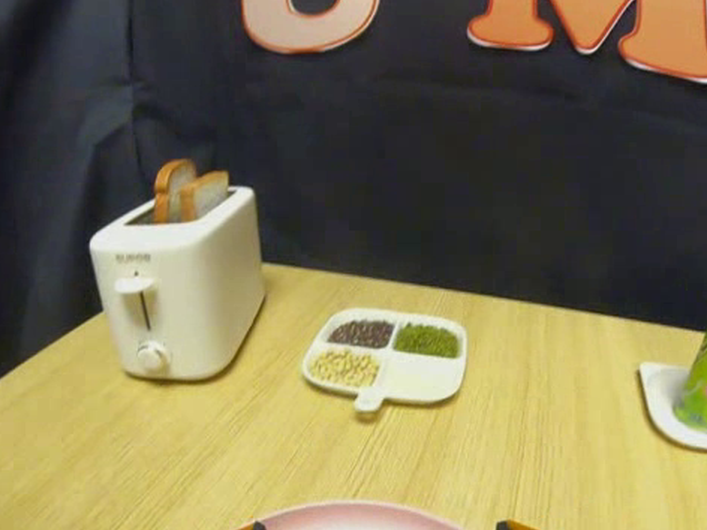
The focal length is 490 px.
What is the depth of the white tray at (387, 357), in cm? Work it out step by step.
Real span ≈ 16.5 cm
Edge pixels: (306, 353), (464, 371)
Apparent span = √((464 - 306)² + (371 - 353)²) = 159 px
Depth = focal length · real span / apparent span = 490 · 16.5 / 159 = 50.8 cm
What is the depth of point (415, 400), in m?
0.450
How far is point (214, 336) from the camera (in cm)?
46.2
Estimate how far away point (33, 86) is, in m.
0.588
